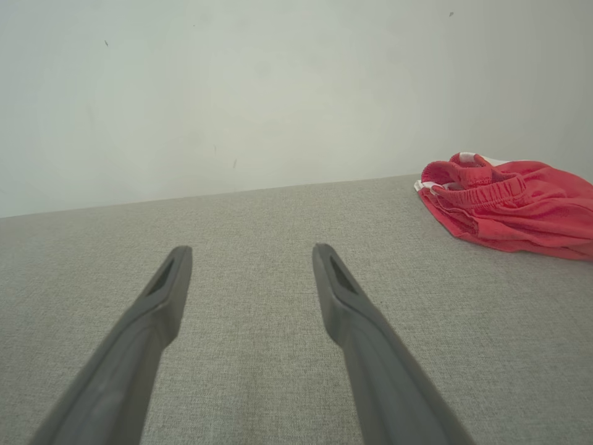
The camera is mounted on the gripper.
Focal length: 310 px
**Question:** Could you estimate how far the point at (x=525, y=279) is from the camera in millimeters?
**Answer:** 243 mm

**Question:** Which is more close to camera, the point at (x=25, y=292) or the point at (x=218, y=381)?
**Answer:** the point at (x=218, y=381)

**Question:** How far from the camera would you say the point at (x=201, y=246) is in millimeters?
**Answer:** 313 mm

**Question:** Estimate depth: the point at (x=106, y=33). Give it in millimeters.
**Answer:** 509 mm

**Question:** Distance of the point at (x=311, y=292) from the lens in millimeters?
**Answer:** 244 mm

